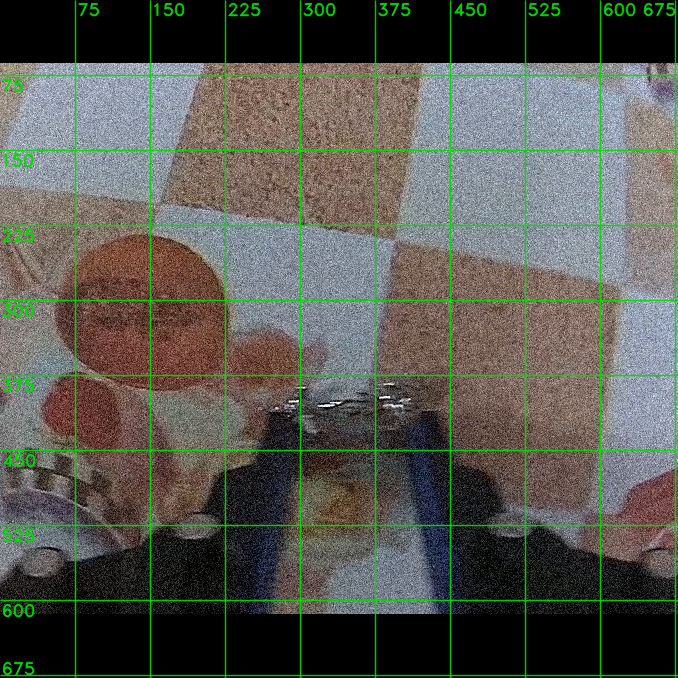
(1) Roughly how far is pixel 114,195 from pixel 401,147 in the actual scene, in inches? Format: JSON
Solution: {"result_in": 3.4}
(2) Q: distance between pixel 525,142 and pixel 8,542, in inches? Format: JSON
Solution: {"result_in": 8.0}
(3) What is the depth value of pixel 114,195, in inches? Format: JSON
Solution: {"result_in": 5.5}
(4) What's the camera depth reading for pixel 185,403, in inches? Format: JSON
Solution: {"result_in": 5.3}
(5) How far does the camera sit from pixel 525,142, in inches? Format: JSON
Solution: {"result_in": 5.4}
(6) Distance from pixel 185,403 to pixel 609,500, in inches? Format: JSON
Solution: {"result_in": 4.8}
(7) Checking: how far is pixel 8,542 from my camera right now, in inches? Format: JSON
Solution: {"result_in": 5.3}
